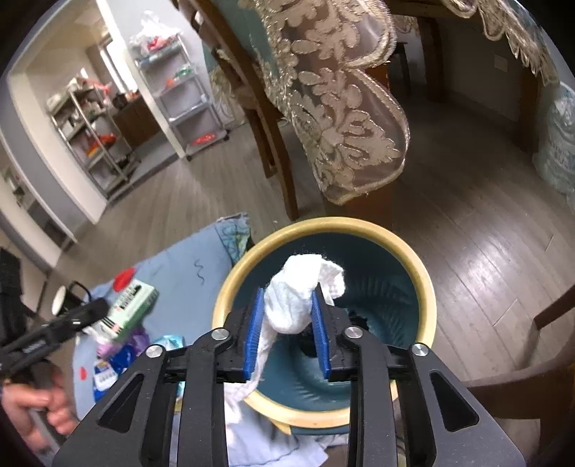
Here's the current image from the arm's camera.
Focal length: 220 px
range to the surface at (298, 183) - 83 cm
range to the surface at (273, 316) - 12 cm
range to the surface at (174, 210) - 102 cm
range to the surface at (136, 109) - 232 cm
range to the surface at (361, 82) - 15 cm
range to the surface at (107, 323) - 28 cm
